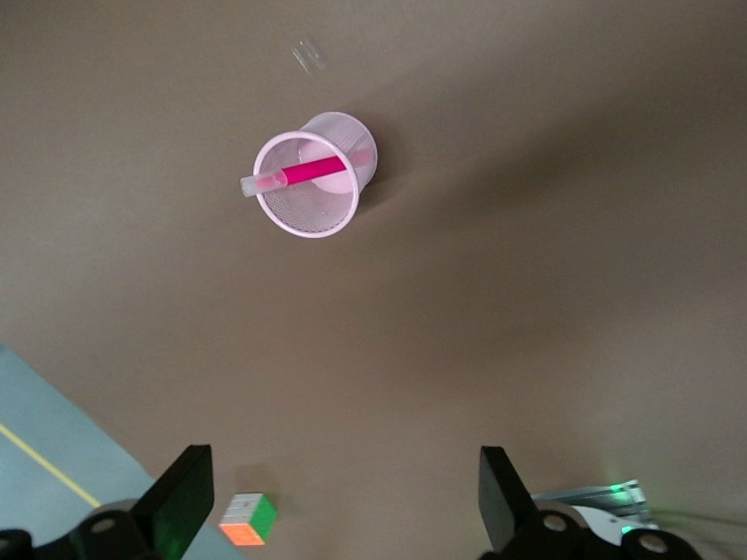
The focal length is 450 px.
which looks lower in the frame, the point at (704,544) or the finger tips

The point at (704,544).

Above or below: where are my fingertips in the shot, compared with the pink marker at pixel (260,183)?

Below.

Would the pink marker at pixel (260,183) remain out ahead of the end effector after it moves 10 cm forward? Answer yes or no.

Yes.

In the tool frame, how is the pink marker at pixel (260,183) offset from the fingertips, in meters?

0.082 m to the left, 0.125 m up, 0.205 m forward.

